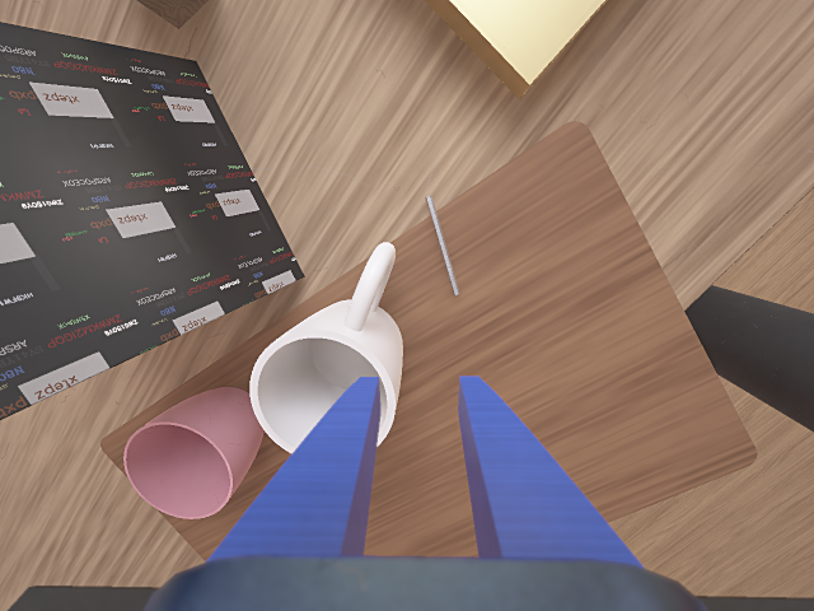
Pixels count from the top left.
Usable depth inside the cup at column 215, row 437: 56mm
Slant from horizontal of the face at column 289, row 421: 89°
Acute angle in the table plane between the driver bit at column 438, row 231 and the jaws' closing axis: 73°
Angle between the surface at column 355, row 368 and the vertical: 90°
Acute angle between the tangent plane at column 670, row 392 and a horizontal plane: 0°
